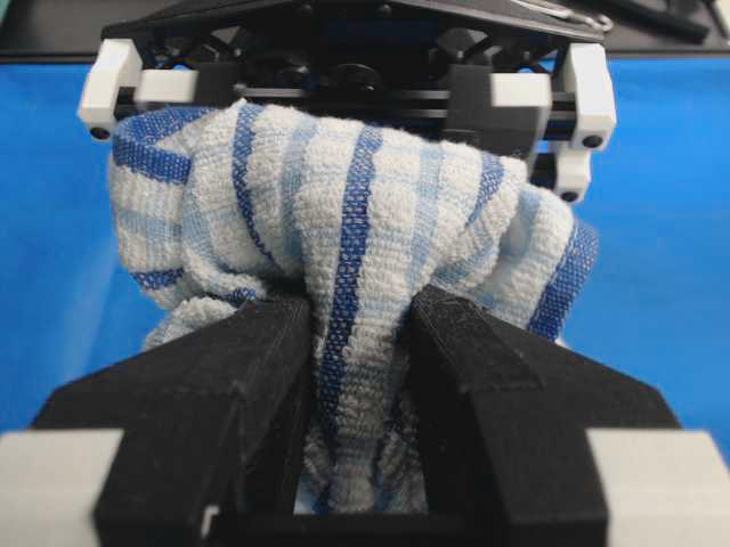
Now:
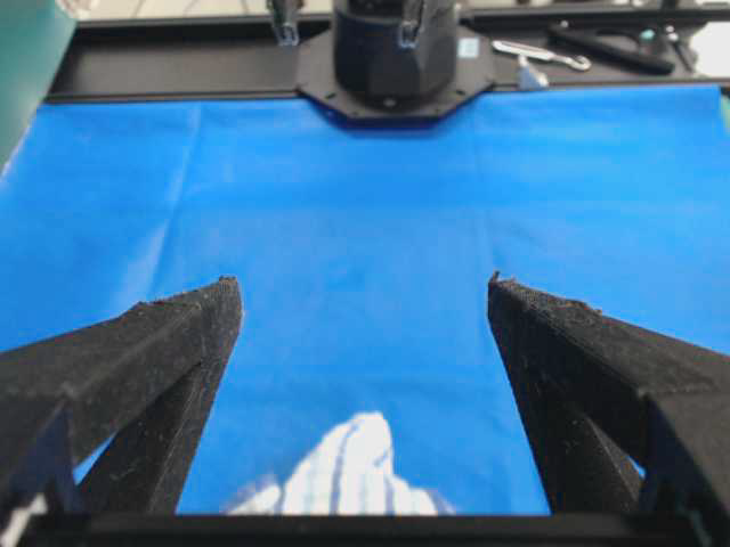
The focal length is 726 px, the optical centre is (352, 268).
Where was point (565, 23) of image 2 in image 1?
out of view
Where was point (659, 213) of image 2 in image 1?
[693, 218]
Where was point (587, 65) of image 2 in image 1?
[610, 26]
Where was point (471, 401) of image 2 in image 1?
hidden
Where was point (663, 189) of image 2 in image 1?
[697, 187]
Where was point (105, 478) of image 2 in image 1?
on the gripper
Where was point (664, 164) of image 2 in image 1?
[698, 156]
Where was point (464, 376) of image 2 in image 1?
hidden
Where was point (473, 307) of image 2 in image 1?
hidden
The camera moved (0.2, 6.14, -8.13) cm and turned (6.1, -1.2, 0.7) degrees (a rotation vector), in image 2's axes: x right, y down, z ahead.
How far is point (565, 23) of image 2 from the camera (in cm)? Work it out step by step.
Same point in image 1: out of view, so can't triangulate
Estimated depth ≈ 83.9 cm
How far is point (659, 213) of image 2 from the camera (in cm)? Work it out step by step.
Same point in image 1: (693, 218)
Lens distortion: small
With the camera's turn undone = (693, 218) rotated by (-6.1, 1.2, -0.7) degrees = (711, 291)
Shift in y = 291 - 213 = 78 px
Pixels from centre = 291 - 268 = 23 px
Depth = (focal length × move down - pixels from centre × move ahead) / shift = (726 × 6.14 - 23 × (-8.13)) / 78 = (4457.64 - (-186.99)) / 78 = 4644.63 / 78 = 59.5 cm
